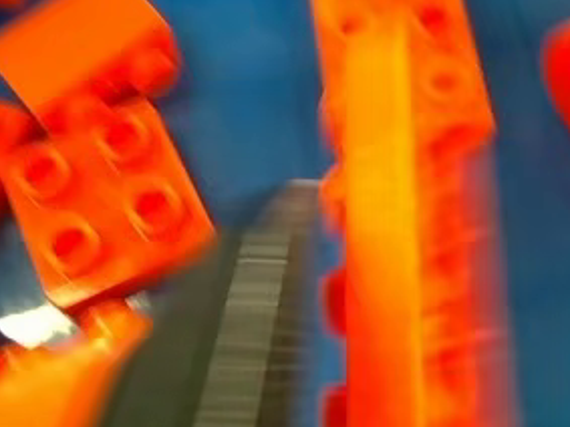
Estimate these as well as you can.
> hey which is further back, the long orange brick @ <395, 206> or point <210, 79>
point <210, 79>
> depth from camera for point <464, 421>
about 9.8 cm
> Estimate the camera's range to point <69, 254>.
about 15.8 cm
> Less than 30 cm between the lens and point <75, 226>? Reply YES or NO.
YES
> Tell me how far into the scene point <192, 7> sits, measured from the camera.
about 19.3 cm
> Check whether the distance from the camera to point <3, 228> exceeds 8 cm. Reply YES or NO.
YES
